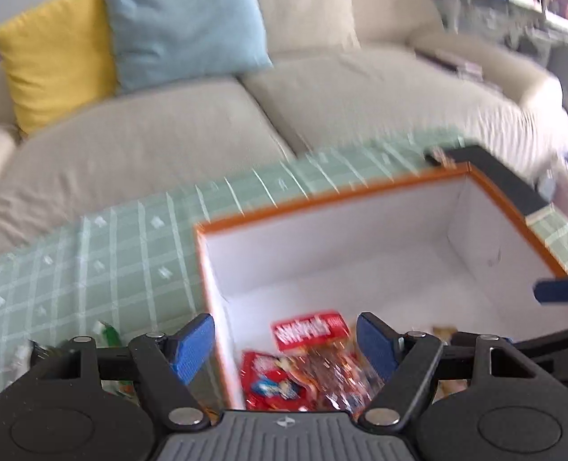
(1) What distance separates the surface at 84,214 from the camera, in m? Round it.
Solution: The surface at 84,214 sits about 0.48 meters away.
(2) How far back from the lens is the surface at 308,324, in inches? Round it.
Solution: Around 11 inches.
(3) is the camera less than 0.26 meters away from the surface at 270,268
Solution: Nope.
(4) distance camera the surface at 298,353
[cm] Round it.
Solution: It's roughly 27 centimeters from the lens.
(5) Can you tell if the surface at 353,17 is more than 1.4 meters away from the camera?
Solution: Nope.
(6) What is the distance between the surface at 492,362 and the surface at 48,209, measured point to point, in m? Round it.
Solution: 0.64 meters
